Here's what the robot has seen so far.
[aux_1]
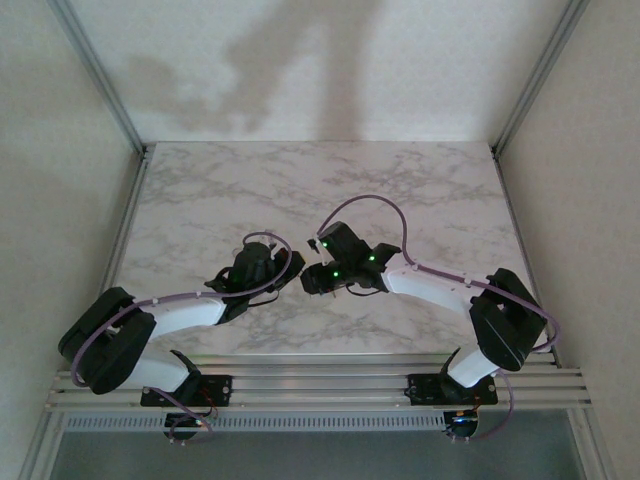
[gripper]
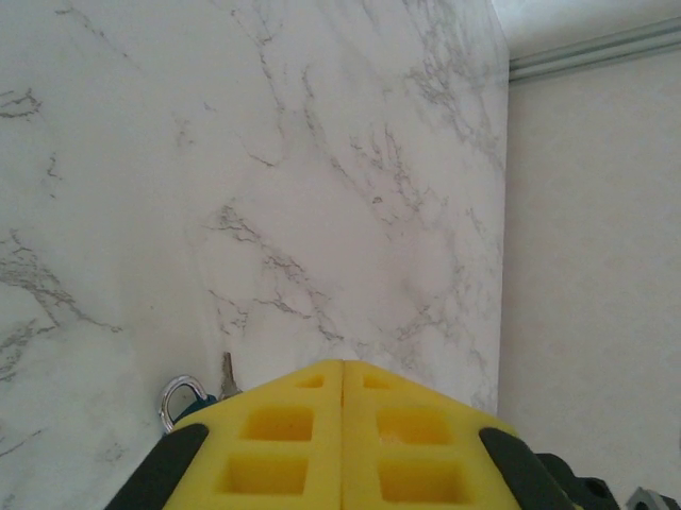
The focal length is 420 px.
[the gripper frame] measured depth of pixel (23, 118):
12.6cm
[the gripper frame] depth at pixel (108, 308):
14.7cm
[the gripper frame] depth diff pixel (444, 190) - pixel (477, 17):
-10.9cm
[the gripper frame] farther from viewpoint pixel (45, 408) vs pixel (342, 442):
pixel (45, 408)
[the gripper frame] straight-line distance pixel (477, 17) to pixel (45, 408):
61.3cm
